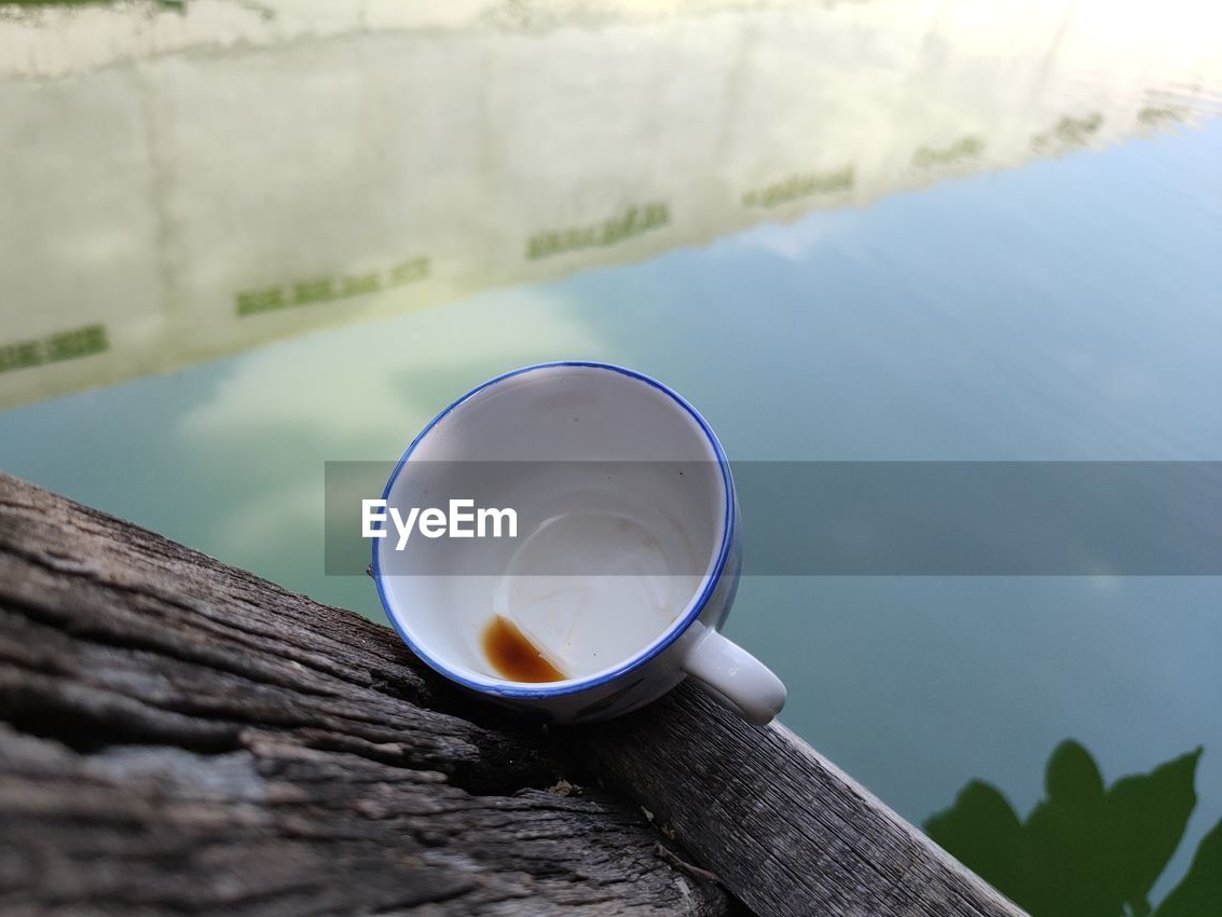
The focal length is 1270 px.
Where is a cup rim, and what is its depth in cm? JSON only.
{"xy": [640, 655], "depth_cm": 26.0}
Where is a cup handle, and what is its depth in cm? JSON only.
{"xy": [735, 676], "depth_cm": 26.2}
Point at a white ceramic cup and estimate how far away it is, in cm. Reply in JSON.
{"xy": [577, 544], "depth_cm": 34.1}
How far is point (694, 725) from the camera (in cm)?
28.2
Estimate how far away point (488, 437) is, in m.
0.31
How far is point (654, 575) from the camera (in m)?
0.33
